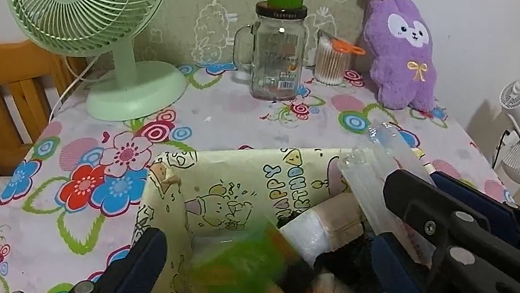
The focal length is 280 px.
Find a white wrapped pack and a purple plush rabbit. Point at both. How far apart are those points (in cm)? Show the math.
White wrapped pack: pixel (310, 232), depth ≈ 17.2 cm
Purple plush rabbit: pixel (400, 52), depth ≈ 39.7 cm
Difference across the image ≈ 28.9 cm
Depth difference = 39.7 − 17.2 = 22.5 cm
Distance = √(difference across the image² + depth difference²) = √(28.9² + 22.5²) = 36.6 cm
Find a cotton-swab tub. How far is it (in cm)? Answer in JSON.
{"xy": [332, 61], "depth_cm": 44.0}
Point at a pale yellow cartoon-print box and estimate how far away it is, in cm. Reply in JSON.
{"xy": [220, 187], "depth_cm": 18.0}
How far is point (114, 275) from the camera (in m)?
0.08
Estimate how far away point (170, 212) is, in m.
0.17
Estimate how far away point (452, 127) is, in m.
0.41
